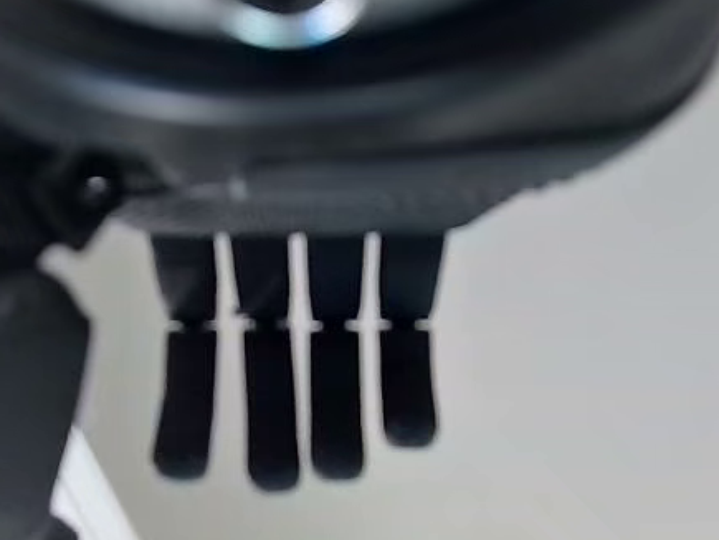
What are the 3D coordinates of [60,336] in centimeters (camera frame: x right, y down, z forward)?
(-4.2, 0.9, 6.7)

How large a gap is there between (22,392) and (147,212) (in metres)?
0.03

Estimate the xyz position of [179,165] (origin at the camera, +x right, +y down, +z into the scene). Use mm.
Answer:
(-21, -12, 58)

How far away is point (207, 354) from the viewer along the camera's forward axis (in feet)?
0.41

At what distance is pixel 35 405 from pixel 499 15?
0.07 metres

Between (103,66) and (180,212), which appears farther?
(180,212)

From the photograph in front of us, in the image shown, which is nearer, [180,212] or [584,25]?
[584,25]

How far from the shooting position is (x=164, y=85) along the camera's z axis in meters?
0.05

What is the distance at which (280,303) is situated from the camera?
120mm

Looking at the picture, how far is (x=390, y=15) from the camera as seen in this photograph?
50 millimetres

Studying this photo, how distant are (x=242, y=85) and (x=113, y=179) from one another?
0.03 m

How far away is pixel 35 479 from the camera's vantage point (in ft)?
0.24

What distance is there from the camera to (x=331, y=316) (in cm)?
12.2

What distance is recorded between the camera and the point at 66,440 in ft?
0.25

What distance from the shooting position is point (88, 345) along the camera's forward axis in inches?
2.84

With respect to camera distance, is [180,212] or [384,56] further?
[180,212]

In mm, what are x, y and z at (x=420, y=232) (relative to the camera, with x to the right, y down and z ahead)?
(12, -7, 99)

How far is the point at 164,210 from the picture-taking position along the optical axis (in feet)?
0.24

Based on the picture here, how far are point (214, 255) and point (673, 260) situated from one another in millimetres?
502

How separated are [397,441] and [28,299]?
0.288 ft
